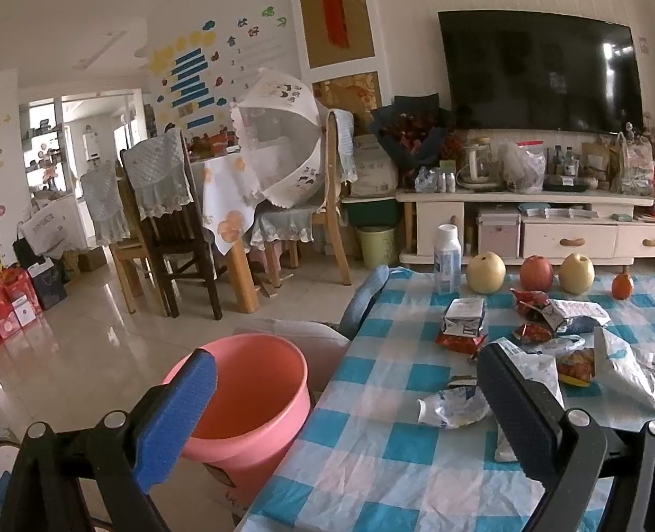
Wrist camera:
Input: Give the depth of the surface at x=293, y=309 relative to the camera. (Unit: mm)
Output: roughly 1570mm
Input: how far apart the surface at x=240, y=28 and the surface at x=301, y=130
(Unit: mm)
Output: roughly 1160mm
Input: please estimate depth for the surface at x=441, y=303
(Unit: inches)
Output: roughly 22.8in
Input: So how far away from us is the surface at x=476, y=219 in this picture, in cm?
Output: roughly 145.7cm
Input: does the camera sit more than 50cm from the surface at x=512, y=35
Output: yes
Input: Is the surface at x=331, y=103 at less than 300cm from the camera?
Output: yes
